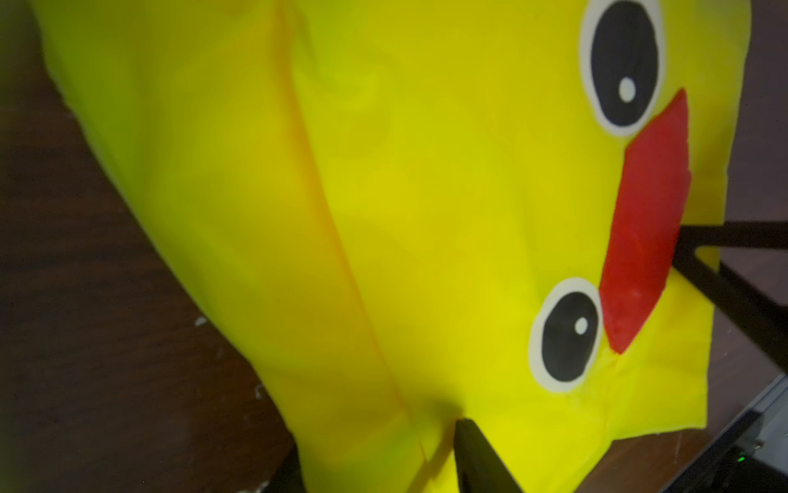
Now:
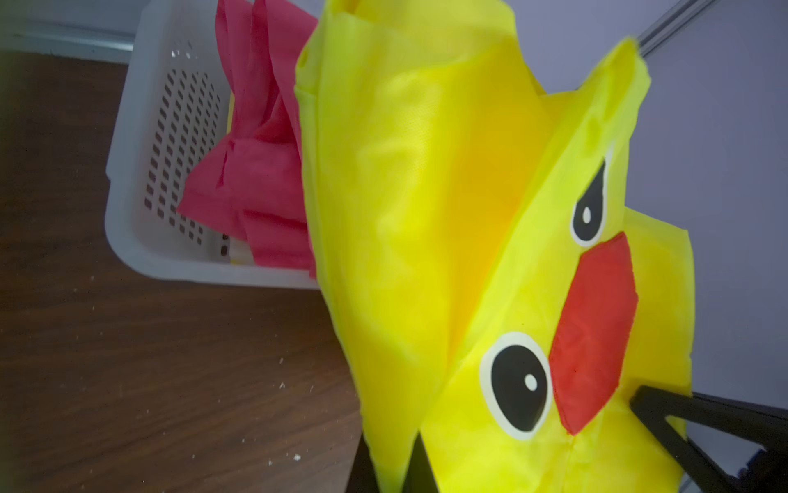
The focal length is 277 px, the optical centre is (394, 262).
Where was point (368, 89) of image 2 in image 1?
moved
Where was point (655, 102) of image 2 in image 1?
out of view
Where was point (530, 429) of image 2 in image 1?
moved
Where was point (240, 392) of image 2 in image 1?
out of view
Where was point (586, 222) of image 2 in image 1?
moved
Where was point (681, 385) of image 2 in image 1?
moved
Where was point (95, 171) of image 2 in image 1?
out of view
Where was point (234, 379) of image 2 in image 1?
out of view
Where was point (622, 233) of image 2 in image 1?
moved
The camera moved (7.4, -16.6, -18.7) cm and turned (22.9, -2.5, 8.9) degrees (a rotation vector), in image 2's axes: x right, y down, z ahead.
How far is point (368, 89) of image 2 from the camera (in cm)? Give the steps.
Same point in image 1: it moved, so can't triangulate
Estimated depth ≈ 8.2 cm
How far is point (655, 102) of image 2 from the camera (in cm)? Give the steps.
Same point in image 1: out of view, so can't triangulate
Estimated depth ≈ 54.4 cm
